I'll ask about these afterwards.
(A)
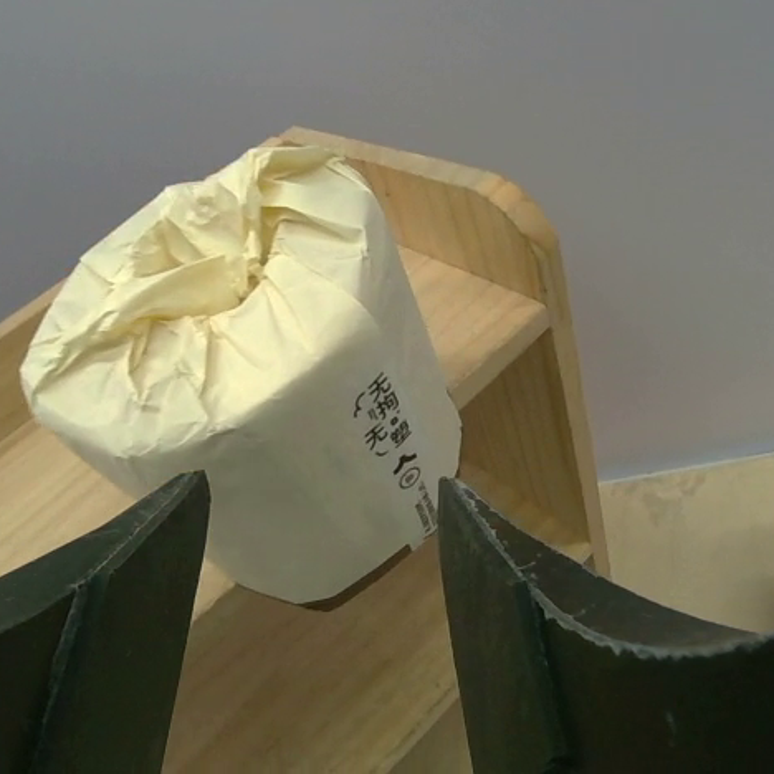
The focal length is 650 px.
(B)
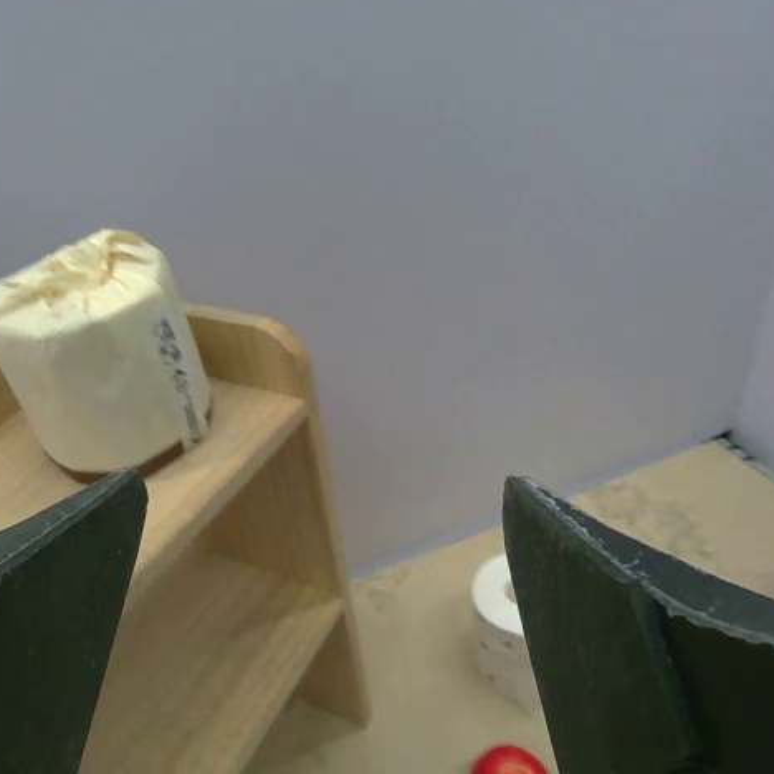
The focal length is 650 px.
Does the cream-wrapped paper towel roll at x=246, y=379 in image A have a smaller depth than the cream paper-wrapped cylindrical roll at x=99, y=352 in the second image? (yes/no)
yes

